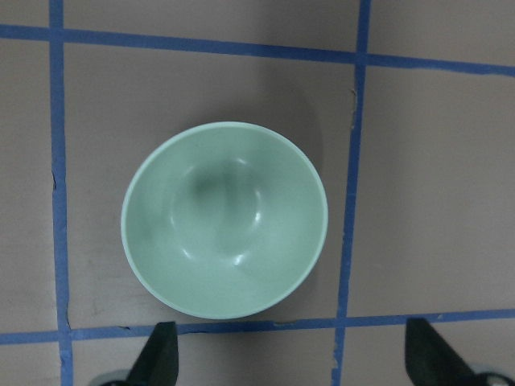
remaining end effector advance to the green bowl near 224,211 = 148 millimeters
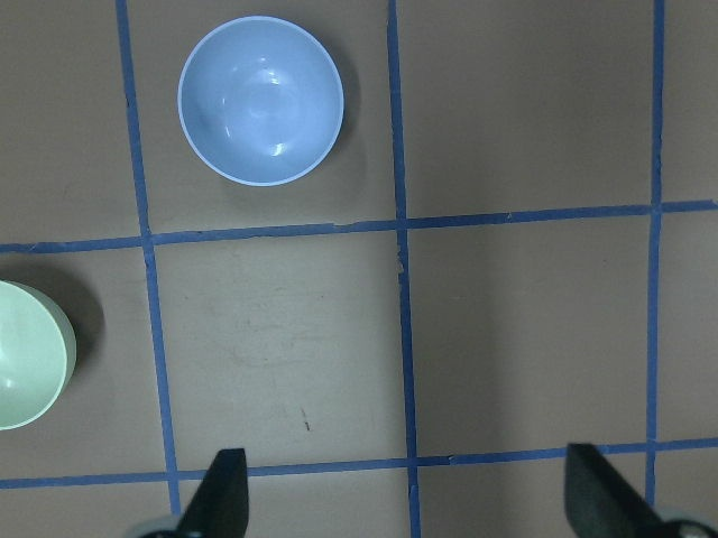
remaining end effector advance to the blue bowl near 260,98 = 327 millimeters
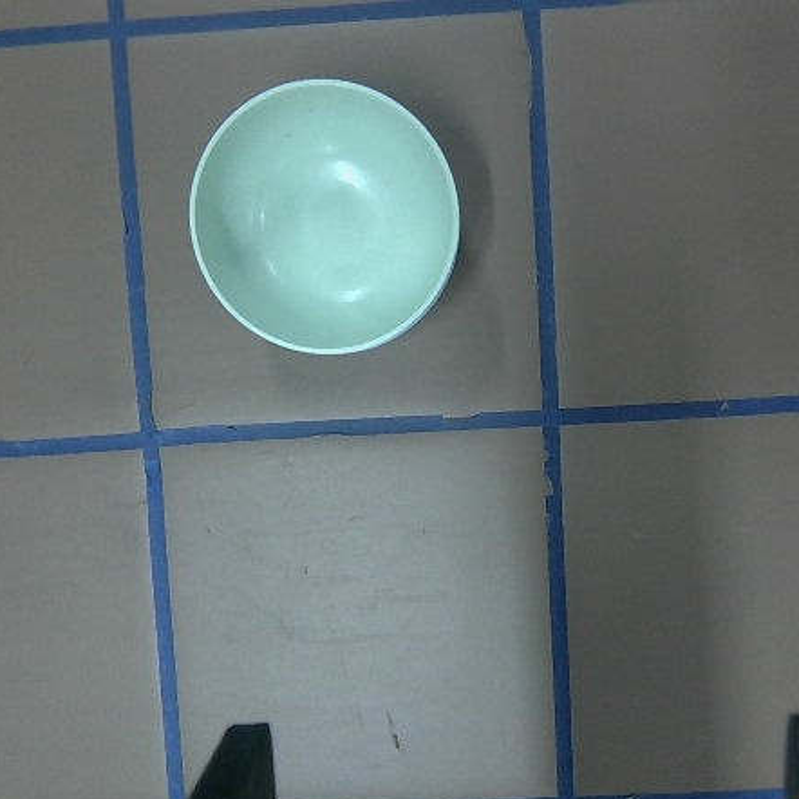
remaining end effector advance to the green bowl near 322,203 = 340 millimeters
